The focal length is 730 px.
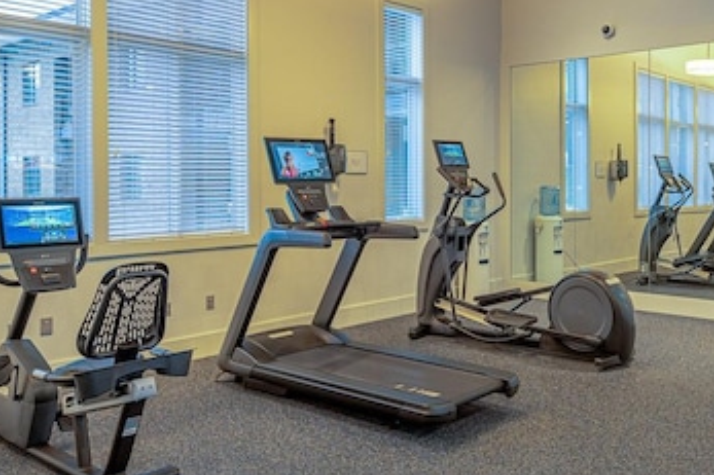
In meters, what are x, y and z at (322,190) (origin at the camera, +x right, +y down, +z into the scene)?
(-0.23, -0.33, 5.03)

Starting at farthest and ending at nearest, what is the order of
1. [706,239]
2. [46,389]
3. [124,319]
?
[706,239], [46,389], [124,319]

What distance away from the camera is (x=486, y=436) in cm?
391

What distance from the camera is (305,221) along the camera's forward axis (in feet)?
16.0

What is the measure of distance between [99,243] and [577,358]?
11.7 feet

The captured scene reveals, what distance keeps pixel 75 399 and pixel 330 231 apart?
1.92 m

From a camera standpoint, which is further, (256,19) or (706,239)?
(706,239)

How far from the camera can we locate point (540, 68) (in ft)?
27.3

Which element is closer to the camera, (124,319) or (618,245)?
(124,319)

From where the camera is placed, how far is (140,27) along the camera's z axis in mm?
5548

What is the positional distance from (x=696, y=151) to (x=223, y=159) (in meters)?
6.22

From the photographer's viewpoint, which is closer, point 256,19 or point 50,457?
point 50,457

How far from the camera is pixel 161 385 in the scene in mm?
5200

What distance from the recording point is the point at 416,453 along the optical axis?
12.3 ft

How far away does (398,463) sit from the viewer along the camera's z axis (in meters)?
3.61

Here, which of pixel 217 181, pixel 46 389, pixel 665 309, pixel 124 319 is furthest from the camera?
pixel 665 309

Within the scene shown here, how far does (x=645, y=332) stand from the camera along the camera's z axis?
6.35 meters

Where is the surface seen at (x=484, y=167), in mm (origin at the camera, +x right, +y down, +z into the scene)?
(1475, -808, 8216)

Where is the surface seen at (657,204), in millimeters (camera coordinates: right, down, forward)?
(3586, -390, 8305)

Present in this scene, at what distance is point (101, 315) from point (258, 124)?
10.9 ft

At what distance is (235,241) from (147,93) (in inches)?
53.0

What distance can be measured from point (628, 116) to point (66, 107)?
257 inches

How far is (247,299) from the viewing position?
16.3 ft
